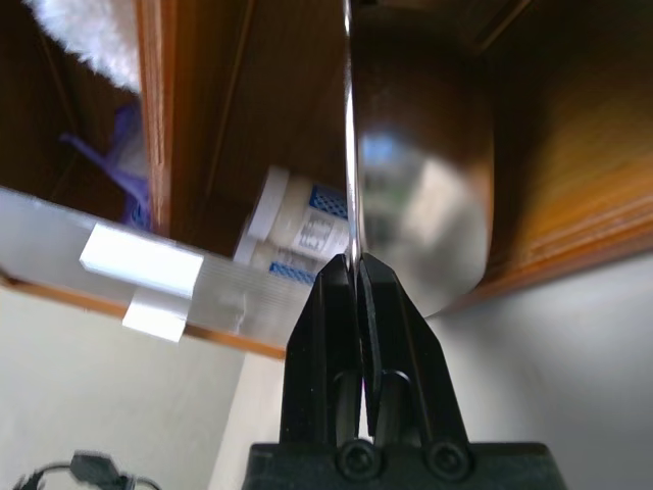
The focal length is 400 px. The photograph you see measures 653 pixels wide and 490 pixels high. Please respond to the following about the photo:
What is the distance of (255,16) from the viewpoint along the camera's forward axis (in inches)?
8.69

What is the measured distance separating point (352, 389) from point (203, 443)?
89.6 centimetres

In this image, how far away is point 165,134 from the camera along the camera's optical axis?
6.23 inches

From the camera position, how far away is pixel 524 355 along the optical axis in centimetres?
15.9

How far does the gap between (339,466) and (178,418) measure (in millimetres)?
903

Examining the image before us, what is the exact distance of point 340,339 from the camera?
3.05 inches

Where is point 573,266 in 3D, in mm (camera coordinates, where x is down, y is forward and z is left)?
(8, 144, -91)

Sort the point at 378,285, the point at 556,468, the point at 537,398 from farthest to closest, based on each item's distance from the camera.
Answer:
the point at 537,398 > the point at 378,285 > the point at 556,468

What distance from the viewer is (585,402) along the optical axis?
13.4 cm

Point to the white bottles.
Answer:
(302, 219)

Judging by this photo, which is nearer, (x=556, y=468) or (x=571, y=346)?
(x=556, y=468)

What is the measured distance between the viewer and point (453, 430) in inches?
2.55

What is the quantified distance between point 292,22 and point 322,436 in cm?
22.0

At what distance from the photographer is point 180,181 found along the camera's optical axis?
0.215 metres

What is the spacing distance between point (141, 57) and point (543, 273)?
161 mm

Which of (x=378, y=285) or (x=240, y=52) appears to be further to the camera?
(x=240, y=52)

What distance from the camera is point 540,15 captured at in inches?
6.94

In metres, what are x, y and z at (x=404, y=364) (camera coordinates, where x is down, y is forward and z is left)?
(0.021, 0.071, -0.015)
